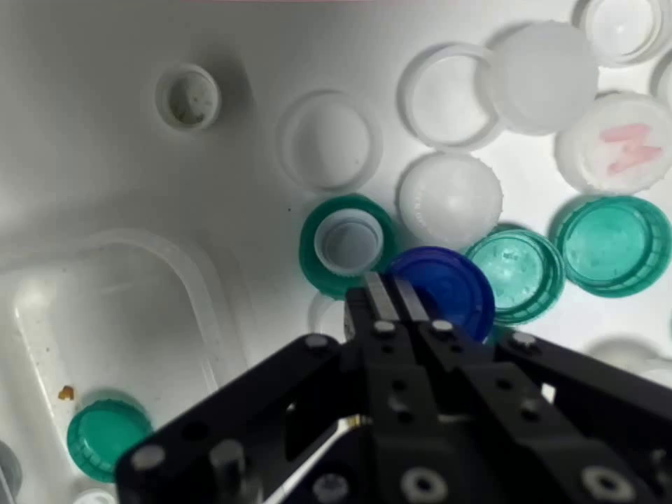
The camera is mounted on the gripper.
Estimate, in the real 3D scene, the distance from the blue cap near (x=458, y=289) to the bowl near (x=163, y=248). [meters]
approximately 0.130 meters
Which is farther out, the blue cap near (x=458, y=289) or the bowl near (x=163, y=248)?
the bowl
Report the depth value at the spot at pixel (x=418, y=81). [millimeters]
approximately 210 millimeters
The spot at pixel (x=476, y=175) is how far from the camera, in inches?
approximately 8.4 inches
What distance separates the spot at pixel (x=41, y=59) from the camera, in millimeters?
approximately 214 millimeters
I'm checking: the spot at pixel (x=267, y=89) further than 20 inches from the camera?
no
